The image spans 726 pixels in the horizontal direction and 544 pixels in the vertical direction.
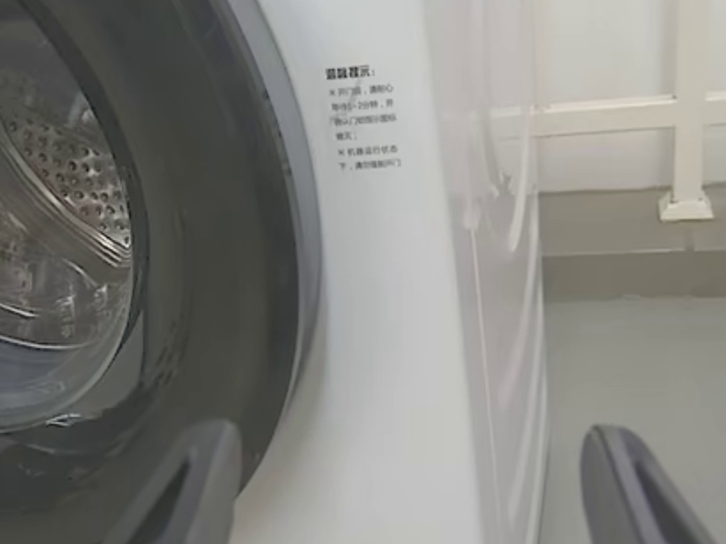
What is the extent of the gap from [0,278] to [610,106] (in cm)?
97.9

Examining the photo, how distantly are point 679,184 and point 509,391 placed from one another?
833mm

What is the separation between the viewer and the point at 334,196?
41.6 cm

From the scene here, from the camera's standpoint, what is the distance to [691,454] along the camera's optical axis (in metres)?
0.903

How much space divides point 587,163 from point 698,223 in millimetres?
206

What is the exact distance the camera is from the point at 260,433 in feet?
1.410

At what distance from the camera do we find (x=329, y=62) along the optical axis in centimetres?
39.0

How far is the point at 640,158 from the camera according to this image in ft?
4.511

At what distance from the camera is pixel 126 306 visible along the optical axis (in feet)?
1.535

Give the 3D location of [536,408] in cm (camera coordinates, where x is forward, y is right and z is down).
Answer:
(78.3, 15.7, 12.5)

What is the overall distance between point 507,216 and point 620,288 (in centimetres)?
71.7

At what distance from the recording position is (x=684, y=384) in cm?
103.4

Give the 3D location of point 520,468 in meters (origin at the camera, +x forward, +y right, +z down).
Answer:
(0.644, 0.118, 0.149)

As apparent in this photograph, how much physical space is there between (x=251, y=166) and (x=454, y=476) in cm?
20.7

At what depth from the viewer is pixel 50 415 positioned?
0.521 metres

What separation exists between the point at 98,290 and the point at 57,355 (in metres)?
0.056

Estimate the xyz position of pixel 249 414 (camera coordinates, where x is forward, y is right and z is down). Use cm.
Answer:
(42.6, -5.7, 7.0)

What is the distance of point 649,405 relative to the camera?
3.285ft
